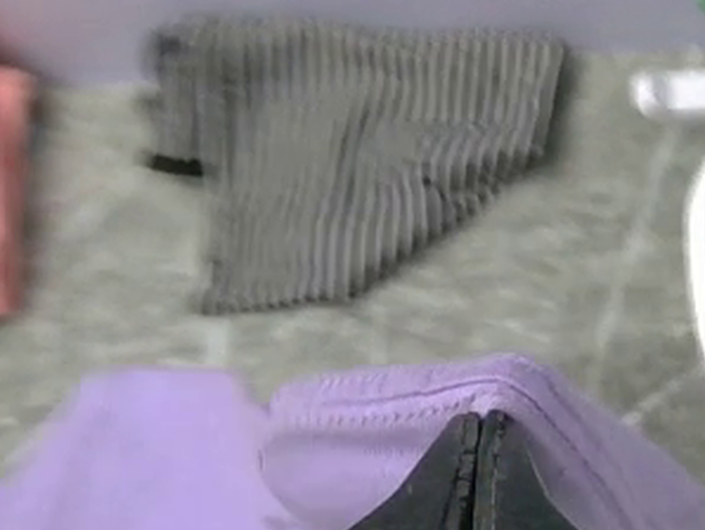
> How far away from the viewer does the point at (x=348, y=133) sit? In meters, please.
I'd say 0.637 m.
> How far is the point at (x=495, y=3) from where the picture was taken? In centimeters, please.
About 61.5 cm.
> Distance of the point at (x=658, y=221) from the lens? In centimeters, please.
Roughly 56.1 cm from the viewpoint.
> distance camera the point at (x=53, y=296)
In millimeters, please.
The point at (x=53, y=296) sits about 689 mm away.
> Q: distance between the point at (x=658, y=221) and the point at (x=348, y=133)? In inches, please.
Close to 8.4 in.
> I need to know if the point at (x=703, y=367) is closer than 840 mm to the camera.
Yes.
